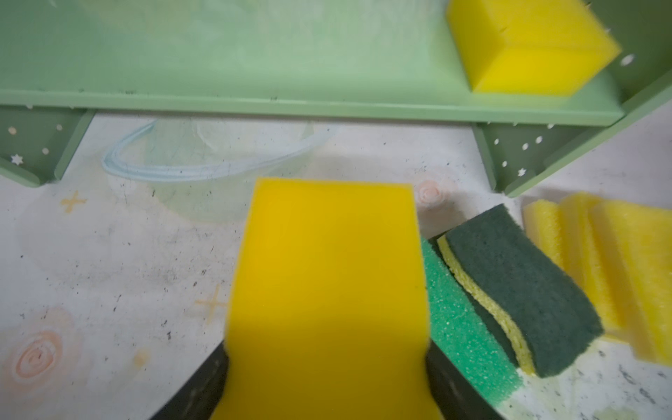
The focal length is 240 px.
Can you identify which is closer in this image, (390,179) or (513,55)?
(513,55)

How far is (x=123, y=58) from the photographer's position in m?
0.154

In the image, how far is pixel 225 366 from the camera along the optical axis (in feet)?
0.242

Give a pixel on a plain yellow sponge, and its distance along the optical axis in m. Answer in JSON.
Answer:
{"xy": [327, 261], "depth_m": 0.084}

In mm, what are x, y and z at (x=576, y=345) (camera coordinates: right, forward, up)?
(180, 170, -97)

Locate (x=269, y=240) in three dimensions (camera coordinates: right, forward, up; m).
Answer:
(-0.022, 0.088, -0.013)

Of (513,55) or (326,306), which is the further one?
(513,55)

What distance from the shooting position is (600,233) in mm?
203

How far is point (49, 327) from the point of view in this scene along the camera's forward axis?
0.655 ft

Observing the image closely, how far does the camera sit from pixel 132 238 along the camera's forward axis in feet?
0.764

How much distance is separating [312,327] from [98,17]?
246mm

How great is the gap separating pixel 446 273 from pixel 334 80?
0.160 metres

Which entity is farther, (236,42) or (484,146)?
(484,146)

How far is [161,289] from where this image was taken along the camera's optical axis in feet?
0.708

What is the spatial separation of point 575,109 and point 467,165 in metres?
0.131

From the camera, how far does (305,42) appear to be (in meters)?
0.169

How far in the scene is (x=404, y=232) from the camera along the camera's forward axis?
0.090 meters

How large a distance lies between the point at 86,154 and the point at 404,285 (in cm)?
36.3
